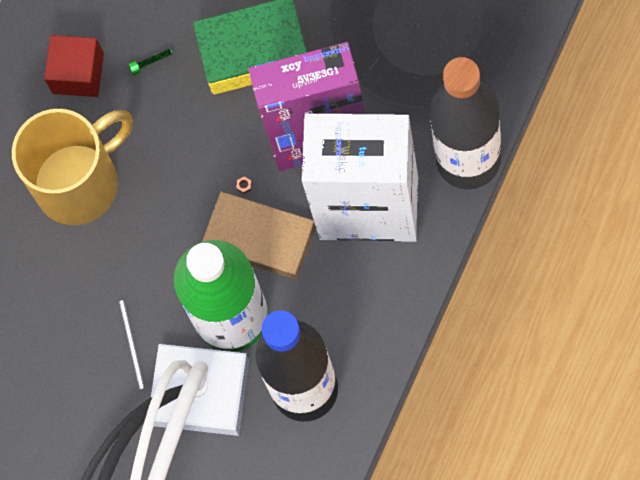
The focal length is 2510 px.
- need distance the bottle near column 296, row 367 to the mug near column 69, row 163
Roughly is fine. Write numbers in words.
- Thirty-six centimetres.
- Give me the depth of the bolt near column 145, row 62. Roughly is fine. Write numbers in words.
- Two hundred thirty-four centimetres.
- What's the depth to the box near column 303, row 95? Roughly is fine. Write numbers in words.
- Two hundred fourteen centimetres.
- Who's closer to the camera, the spot at pixel column 551, row 100 or the mug near column 69, row 163?
- The mug near column 69, row 163.
- I'd like to know the distance between the bolt near column 145, row 62 and the box near column 303, row 95. Roughly is fine. Write numbers in words.
- Twenty-six centimetres.
- Is the bottle near column 296, row 367 less than 150 centimetres from the camera?
- No.
